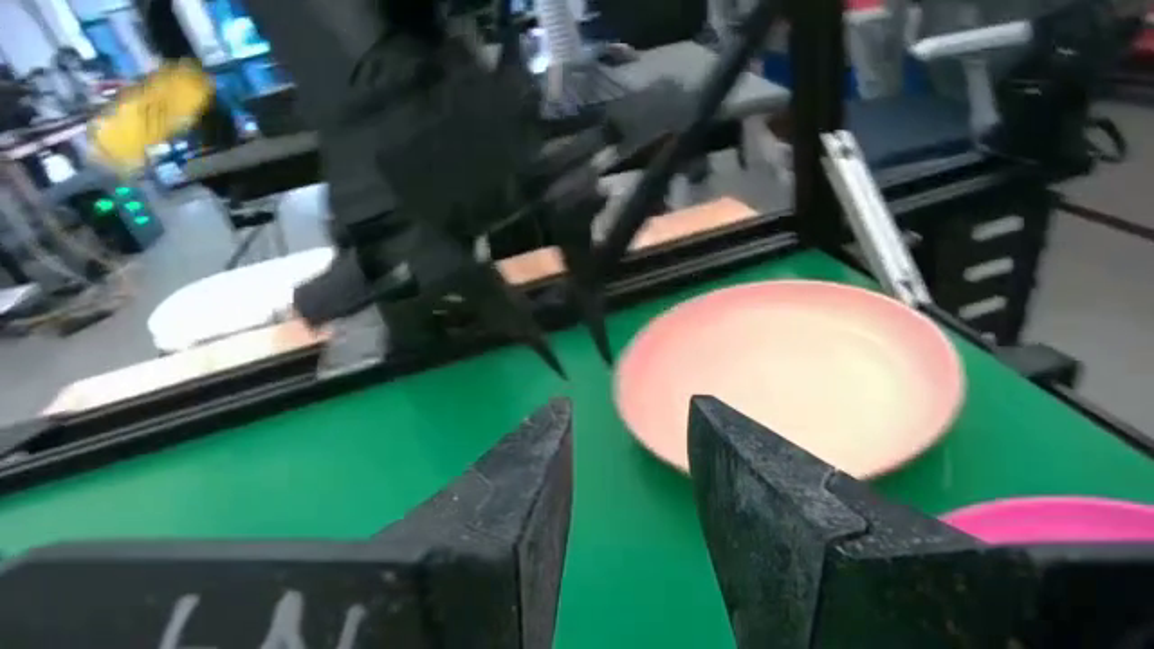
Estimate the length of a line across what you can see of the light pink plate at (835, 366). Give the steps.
Real span ≈ 20.2 cm
Edges: (618, 369), (964, 386)
Span in the image = √((964 - 618)² + (386 - 369)²) = 346 px
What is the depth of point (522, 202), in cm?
24.2
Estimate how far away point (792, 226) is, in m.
0.56
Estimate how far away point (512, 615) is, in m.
0.06
